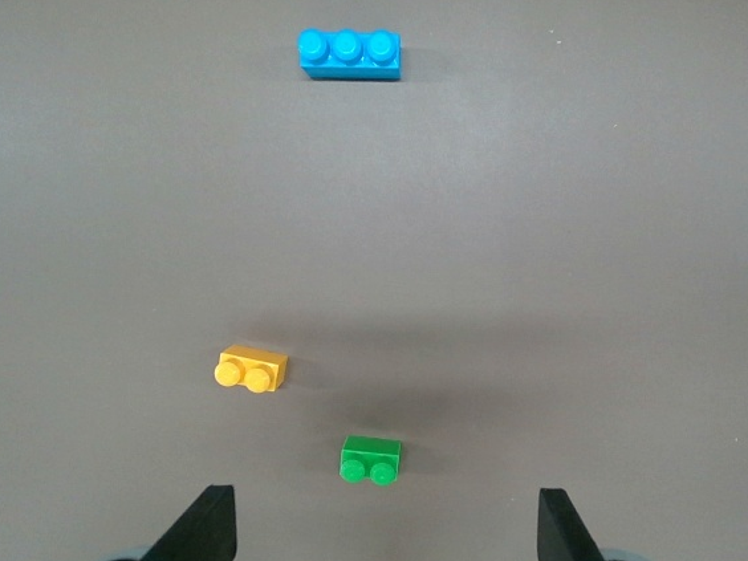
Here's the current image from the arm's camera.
[request] Tell me if the yellow block would slide into a 3.7 cm opening without touching the sides. (Y/N)
[reply] N
[request] Longest visible extent of the blue three-stud brick @ 330,55? Roughly is fine.
[reply] 9 cm
[request] I'd like to know the width of the green two-stud brick @ 369,458. Roughly is fine.
[reply] 6 cm
[request] What's the 3D distance the blue three-stud brick @ 330,55 to the yellow block @ 256,369? Roughly is fine.
[reply] 31 cm
[request] The blue three-stud brick @ 330,55 or the green two-stud brick @ 369,458: which one is farther away from the camera?
[reply] the green two-stud brick
[request] What distance separates the yellow block from the camera? Roughly is fine.
[reply] 52 cm
